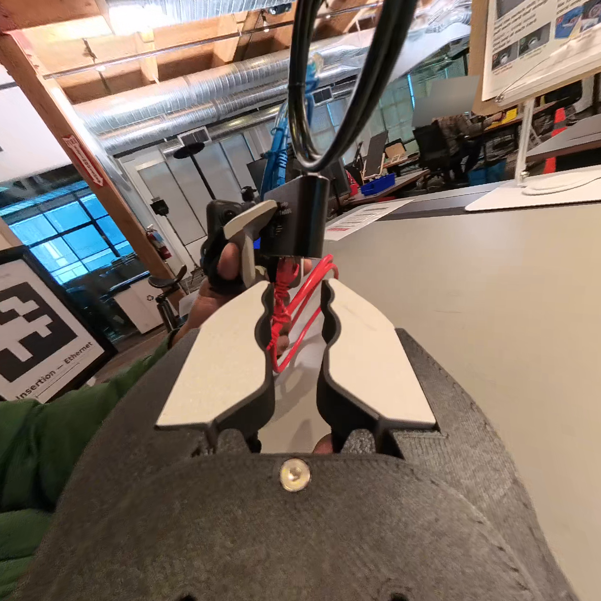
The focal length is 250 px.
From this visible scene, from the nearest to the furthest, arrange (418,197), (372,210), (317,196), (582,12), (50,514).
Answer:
(317,196) → (50,514) → (582,12) → (418,197) → (372,210)

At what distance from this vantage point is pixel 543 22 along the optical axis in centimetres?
38.3

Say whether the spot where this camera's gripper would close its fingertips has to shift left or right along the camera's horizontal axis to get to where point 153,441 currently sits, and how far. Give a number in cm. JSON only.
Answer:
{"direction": "left", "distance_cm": 3.3}

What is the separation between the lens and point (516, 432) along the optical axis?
0.482 feet

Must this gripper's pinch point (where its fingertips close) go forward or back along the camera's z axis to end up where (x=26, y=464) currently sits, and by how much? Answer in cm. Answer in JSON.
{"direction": "forward", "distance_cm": 11.0}

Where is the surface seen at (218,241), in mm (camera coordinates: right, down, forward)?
(-72, -52, 220)

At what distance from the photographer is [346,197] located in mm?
2678

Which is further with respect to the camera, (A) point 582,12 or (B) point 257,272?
(A) point 582,12

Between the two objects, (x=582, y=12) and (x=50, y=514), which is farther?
(x=582, y=12)

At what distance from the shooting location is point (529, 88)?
411 mm

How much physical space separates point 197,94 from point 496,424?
5438 millimetres

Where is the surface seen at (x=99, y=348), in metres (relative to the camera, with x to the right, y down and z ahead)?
(-0.505, 0.120, 0.632)

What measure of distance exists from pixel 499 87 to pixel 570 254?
0.390 meters

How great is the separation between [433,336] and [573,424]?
10.8 centimetres

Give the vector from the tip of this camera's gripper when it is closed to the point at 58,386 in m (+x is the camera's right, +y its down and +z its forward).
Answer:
(-0.504, 0.187, 0.381)

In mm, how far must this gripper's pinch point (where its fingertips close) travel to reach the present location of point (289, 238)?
44

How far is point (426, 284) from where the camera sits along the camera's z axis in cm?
32.0

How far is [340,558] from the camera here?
4.0 centimetres

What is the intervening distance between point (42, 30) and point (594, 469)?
406.1cm

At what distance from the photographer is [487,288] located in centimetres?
26.7

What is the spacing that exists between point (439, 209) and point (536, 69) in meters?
0.242

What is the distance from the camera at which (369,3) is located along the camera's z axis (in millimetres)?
4062

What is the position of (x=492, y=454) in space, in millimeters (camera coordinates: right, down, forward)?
(43, 35, 57)

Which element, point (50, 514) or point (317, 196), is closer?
point (317, 196)

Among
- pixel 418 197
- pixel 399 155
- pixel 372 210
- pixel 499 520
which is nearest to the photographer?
pixel 499 520

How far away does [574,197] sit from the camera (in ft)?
1.181

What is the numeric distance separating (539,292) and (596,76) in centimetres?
618.1
